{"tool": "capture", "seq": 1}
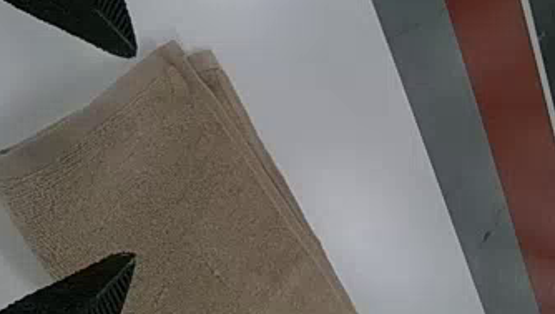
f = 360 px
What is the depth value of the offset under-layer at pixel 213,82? about 29 centimetres
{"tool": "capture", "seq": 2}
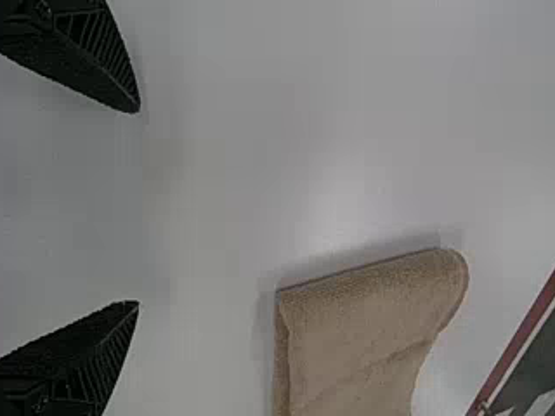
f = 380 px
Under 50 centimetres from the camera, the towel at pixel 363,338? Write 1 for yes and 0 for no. 1
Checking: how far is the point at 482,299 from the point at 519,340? about 296 centimetres
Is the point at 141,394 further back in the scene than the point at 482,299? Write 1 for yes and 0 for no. 0
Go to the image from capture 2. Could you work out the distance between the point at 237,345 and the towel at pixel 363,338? about 11 centimetres
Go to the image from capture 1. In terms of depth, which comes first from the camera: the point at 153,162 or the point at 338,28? the point at 153,162
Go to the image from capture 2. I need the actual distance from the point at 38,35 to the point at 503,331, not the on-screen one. about 59 centimetres
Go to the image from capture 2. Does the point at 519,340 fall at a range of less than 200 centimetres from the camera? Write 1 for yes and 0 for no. 0
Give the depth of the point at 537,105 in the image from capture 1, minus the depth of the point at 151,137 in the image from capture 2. 222 centimetres
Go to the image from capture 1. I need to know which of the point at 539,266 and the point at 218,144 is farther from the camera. the point at 539,266
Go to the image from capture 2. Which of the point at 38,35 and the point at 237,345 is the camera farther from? the point at 237,345
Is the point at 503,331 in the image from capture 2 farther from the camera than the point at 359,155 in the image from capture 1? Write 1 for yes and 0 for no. 1
